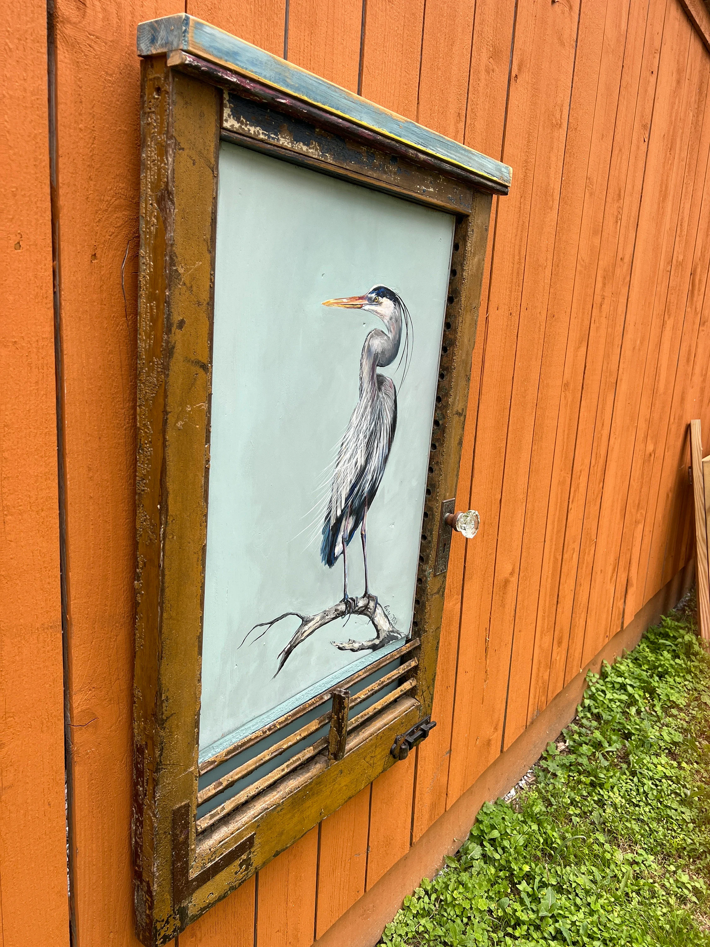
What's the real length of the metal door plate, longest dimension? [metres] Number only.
0.14
